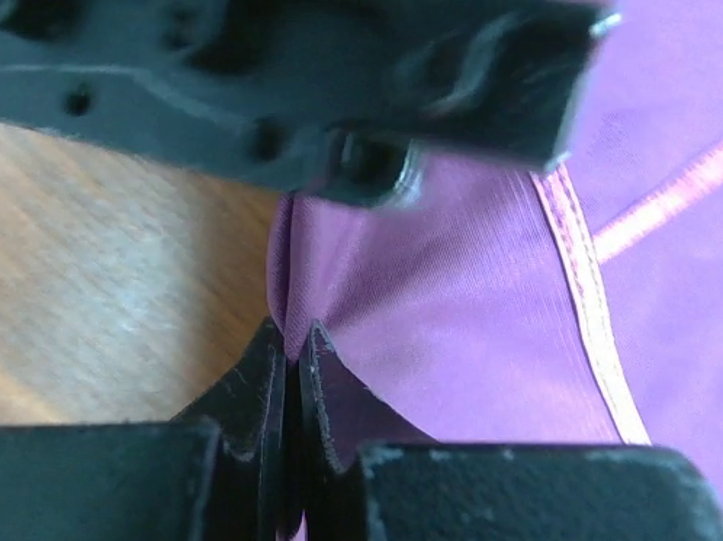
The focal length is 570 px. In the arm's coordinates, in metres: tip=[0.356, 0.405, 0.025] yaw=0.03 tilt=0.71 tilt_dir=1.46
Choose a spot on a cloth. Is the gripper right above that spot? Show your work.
Cloth: pixel (569, 306)
Spot straight below the gripper: (290, 320)
Gap right in the picture ≈ 0.080 m
Gap up in the picture ≈ 0.003 m
Picture right, in the arm's axes = (cos(yaw), sin(yaw)) = (cos(0.03), sin(0.03)) = (1.000, 0.030)
Picture up, in the arm's axes = (-sin(yaw), cos(yaw)) = (-0.030, 1.000)
Move = gap right × picture right + gap up × picture up = 0.080 × (1.000, 0.030) + 0.003 × (-0.030, 1.000) = (0.080, 0.005) m
Target = tip + move = (0.356, 0.405) + (0.080, 0.005) = (0.436, 0.410) m
Distance to move = √(0.080² + 0.005²) = 0.080 m
Lined up (within 0.02 m)? 0.080 ≥ 0.02, so no
